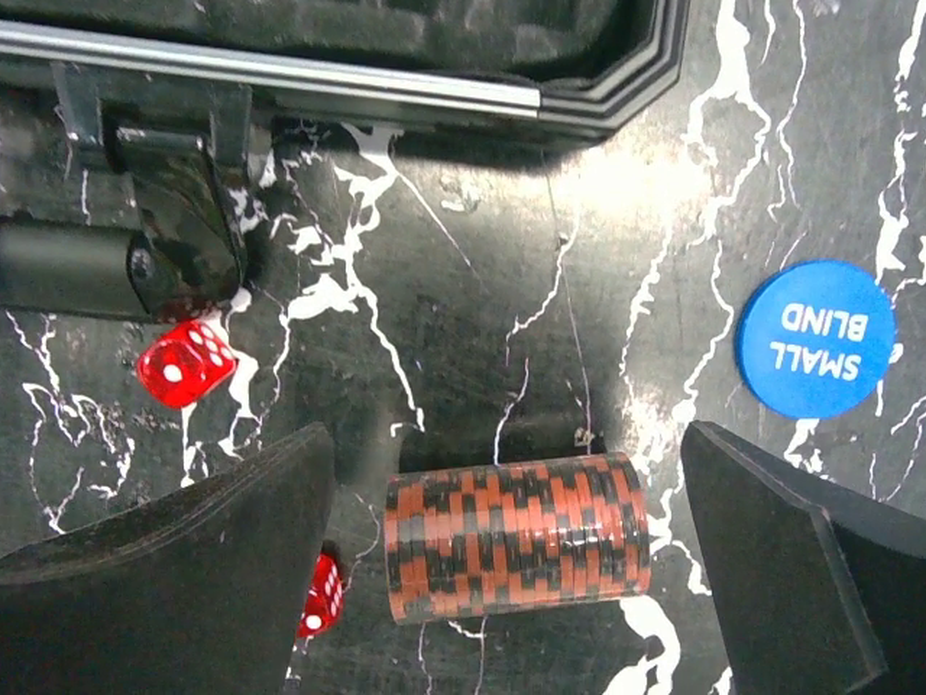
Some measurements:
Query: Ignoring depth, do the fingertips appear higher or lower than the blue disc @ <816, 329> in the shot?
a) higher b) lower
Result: b
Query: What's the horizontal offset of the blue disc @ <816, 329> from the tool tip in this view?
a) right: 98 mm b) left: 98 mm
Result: a
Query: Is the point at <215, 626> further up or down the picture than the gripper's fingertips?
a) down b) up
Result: a
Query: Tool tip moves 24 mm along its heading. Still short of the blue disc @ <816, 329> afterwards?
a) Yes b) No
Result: a
